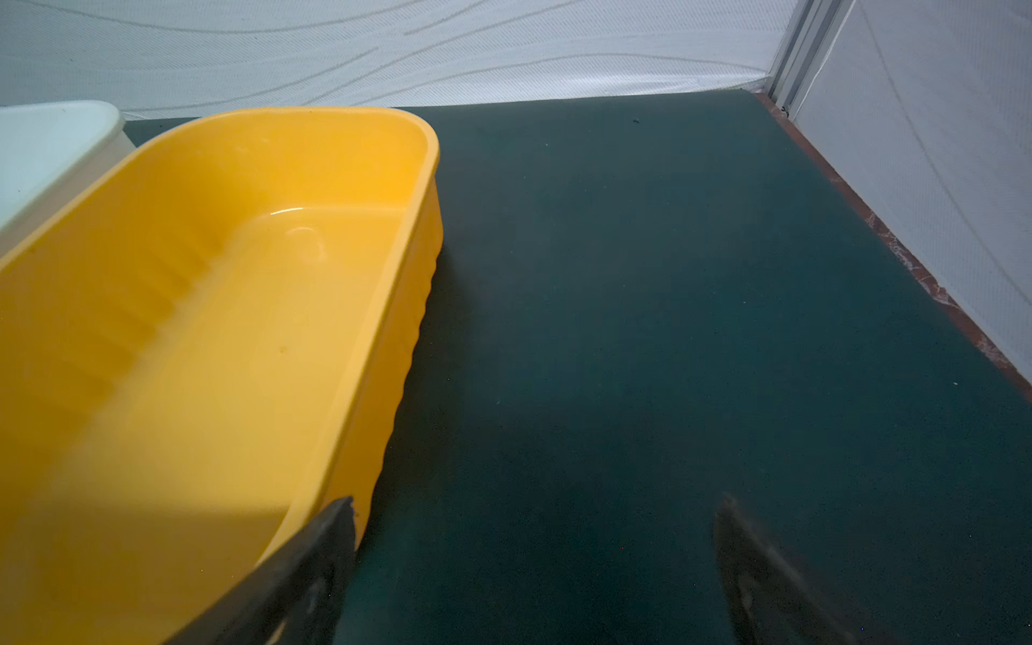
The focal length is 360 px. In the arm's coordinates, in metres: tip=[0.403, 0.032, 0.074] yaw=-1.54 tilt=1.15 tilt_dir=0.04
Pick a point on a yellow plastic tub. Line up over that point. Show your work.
Yellow plastic tub: pixel (213, 301)
Where the gripper would land: (533, 554)
Error right in the image ≈ -0.186 m
Error up in the image ≈ 0.118 m
Image right, in the arm's axes = (cos(yaw), sin(yaw)) = (cos(-1.54), sin(-1.54)) = (0.031, -1.000)
Image up, in the arm's axes = (-sin(yaw), cos(yaw)) = (1.000, 0.031)
Move = error right × image right + error up × image up = -0.186 × (0.031, -1.000) + 0.118 × (1.000, 0.031) = (0.112, 0.190) m
New position = tip + move = (0.403, 0.032) + (0.112, 0.190) = (0.515, 0.222) m
Distance to move = √(0.112² + 0.190²) = 0.221 m
Lined up already (within 0.02 m)? 0.221 ≥ 0.02, so no
